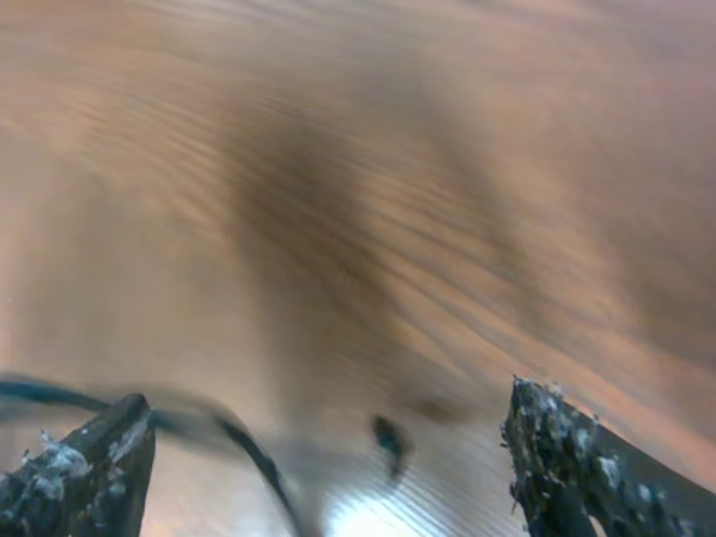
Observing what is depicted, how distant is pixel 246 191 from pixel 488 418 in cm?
23.1

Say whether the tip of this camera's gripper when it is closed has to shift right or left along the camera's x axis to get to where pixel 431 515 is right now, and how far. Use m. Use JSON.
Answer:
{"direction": "right", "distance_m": 0.044}

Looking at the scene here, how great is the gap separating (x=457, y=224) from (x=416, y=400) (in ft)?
0.33

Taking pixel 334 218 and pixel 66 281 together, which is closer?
pixel 334 218

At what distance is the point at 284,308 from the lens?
0.32 m

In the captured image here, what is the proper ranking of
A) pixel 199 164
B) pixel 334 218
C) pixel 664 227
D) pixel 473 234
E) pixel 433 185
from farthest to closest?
1. pixel 199 164
2. pixel 334 218
3. pixel 433 185
4. pixel 473 234
5. pixel 664 227

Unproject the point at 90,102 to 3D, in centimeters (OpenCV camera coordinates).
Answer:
(-29.9, -18.6, 51.4)

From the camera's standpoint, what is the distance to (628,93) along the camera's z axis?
0.26 metres

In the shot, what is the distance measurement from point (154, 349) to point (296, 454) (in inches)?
5.78

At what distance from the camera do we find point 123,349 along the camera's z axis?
0.37 meters

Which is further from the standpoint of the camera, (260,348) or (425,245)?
(260,348)

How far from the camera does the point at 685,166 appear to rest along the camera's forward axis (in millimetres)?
241

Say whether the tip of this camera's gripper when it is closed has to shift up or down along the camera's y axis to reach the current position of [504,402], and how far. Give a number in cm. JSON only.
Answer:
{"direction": "down", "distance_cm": 3.1}

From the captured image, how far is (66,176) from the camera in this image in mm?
485

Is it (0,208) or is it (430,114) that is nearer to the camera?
(430,114)

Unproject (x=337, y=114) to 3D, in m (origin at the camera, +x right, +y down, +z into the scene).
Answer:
(-0.015, -0.111, 0.347)

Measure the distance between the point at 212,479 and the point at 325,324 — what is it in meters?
0.12

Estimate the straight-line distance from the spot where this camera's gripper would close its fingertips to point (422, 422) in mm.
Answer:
172

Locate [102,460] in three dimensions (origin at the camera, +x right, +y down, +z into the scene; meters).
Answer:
(-0.038, 0.028, 0.068)

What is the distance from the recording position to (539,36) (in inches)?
11.68

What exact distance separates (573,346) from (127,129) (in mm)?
437

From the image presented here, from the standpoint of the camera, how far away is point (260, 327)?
31.8cm

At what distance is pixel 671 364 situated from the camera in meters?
0.22

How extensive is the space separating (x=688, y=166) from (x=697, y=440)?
124 millimetres

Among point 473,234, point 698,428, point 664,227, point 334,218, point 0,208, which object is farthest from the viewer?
point 0,208

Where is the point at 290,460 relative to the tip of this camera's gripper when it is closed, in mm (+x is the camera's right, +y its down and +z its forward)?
(-32, 77, 185)

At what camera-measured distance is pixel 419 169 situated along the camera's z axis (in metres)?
0.30
